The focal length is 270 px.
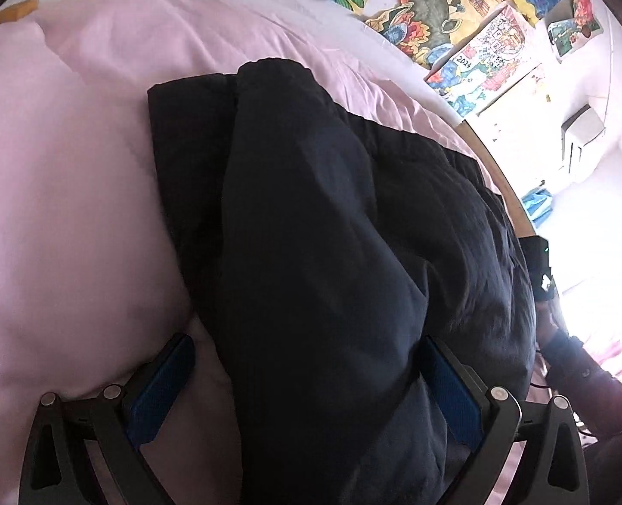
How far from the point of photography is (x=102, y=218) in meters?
0.083

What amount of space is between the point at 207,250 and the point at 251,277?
34mm

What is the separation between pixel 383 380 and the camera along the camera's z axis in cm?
8.2

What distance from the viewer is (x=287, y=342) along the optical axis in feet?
0.260

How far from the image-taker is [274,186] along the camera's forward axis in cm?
9.0

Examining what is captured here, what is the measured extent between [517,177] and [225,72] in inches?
66.93

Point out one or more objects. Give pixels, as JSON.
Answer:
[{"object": "white wall-mounted air conditioner", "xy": [581, 132]}]

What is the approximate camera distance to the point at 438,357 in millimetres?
91

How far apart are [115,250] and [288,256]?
7.1 cm

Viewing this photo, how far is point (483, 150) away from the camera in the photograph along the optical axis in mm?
612

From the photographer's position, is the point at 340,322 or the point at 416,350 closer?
the point at 340,322

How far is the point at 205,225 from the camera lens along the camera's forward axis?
108mm

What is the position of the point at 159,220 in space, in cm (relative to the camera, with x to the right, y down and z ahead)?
(-6.7, -1.4, 10.3)

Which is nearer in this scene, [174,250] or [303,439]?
[303,439]

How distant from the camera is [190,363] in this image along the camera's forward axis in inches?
3.66

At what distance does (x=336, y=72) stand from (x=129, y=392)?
37.5 centimetres

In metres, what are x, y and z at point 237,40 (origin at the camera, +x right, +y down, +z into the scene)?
(-0.066, -0.199, 0.181)

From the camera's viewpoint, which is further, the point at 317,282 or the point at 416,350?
the point at 416,350
